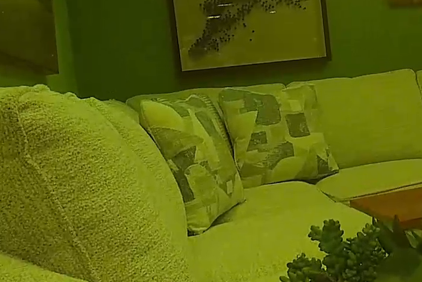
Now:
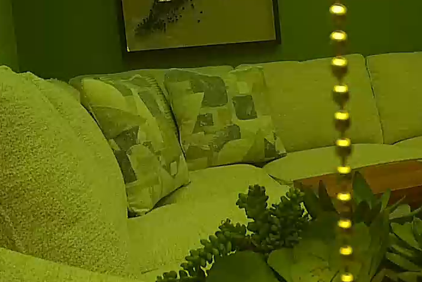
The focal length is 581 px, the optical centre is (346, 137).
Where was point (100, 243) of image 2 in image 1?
[171, 271]
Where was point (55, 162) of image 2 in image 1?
[127, 192]
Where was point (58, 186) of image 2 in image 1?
[130, 215]
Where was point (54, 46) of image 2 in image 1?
[111, 67]
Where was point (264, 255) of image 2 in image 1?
out of view
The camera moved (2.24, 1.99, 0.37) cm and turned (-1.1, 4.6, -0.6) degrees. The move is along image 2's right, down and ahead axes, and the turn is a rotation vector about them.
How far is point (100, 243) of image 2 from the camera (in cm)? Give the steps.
Match in image 1: (171, 271)
Lens distortion: too large to triangulate
Estimated depth ≈ 65.3 cm
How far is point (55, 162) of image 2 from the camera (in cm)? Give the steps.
Match in image 1: (127, 192)
Lens distortion: too large to triangulate
Estimated depth ≈ 64.6 cm
